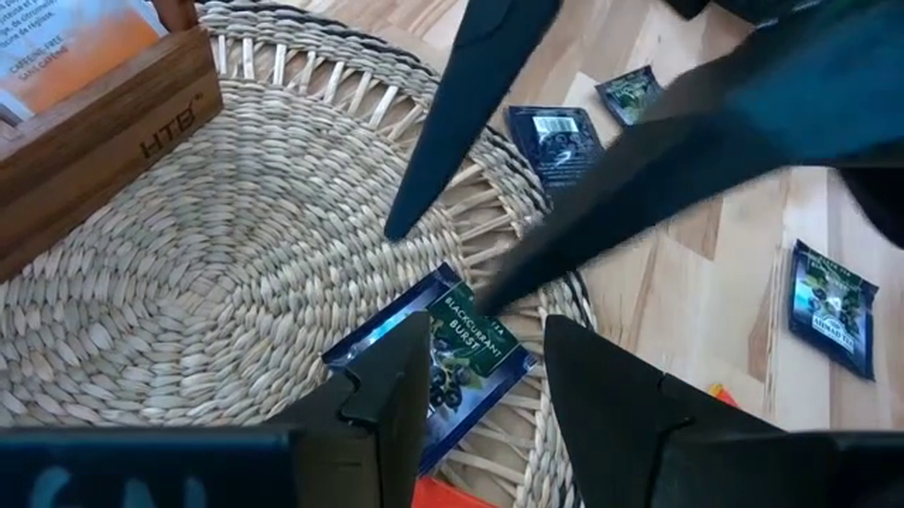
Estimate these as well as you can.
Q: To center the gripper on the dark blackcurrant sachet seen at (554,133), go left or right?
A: Right.
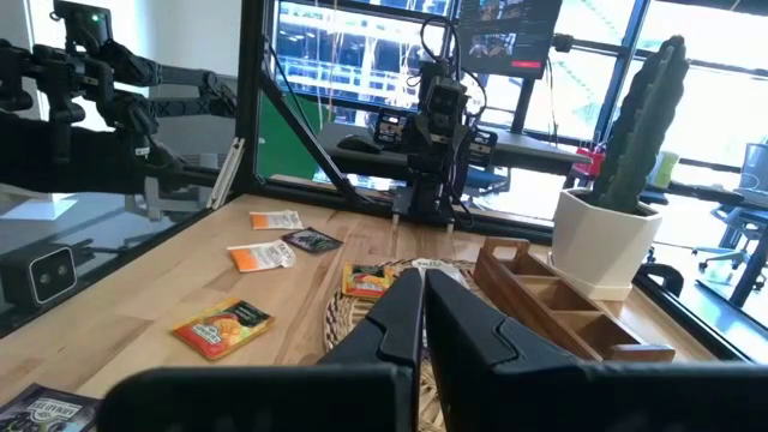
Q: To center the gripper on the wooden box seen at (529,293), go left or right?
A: Right.
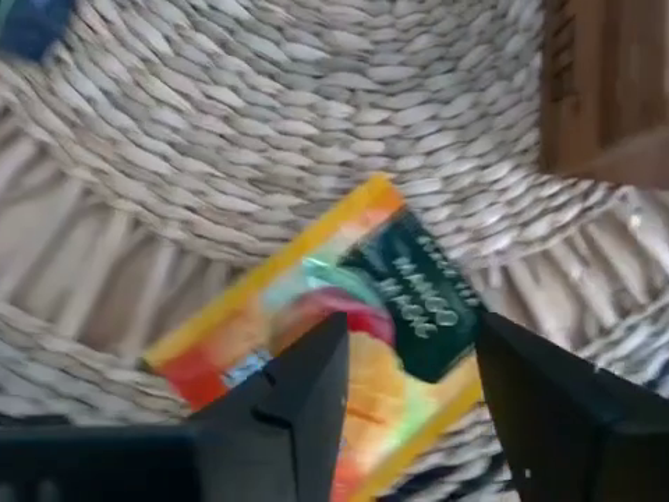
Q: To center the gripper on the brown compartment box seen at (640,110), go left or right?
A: Right.
